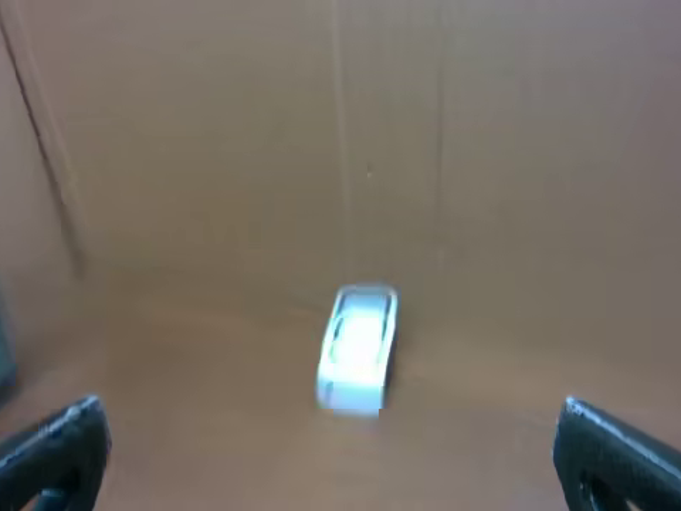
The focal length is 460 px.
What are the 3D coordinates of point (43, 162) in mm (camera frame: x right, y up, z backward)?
(-651, 204, -983)

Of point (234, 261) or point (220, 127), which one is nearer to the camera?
point (220, 127)

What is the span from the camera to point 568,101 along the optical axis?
51.6cm

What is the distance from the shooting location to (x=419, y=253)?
68.0 centimetres

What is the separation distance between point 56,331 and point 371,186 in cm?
63.0

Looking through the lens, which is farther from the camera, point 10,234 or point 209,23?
point 10,234

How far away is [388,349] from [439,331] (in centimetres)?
14.5

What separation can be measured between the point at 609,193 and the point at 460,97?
20.7cm

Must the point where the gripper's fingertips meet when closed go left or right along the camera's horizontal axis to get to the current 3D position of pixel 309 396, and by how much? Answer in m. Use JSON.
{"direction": "left", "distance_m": 0.039}

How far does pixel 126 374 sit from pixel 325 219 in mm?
389

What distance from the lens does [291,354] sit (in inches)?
28.18

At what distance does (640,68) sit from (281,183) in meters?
0.48

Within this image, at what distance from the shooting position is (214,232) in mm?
844

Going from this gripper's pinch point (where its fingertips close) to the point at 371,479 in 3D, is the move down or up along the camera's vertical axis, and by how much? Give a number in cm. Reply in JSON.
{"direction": "down", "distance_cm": 21.2}

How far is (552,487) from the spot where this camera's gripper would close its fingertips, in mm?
494

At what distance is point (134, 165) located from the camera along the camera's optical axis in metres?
0.86

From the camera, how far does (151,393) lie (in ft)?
2.15

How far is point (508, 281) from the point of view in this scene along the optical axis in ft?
2.10

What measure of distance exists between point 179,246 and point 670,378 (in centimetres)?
82.4

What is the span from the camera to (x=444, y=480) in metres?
0.50

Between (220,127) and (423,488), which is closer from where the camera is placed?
(423,488)

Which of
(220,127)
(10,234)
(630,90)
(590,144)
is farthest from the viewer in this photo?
(10,234)

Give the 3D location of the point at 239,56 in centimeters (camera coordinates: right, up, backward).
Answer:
(-14.8, 29.1, -66.6)

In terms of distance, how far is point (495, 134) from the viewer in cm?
56.4

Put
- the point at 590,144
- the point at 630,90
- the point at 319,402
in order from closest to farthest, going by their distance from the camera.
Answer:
the point at 630,90 → the point at 590,144 → the point at 319,402

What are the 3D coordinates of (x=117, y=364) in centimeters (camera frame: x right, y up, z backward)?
(-35.6, -17.3, -72.3)

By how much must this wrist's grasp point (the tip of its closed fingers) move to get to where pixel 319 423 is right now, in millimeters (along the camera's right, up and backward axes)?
(-24, -179, -489)
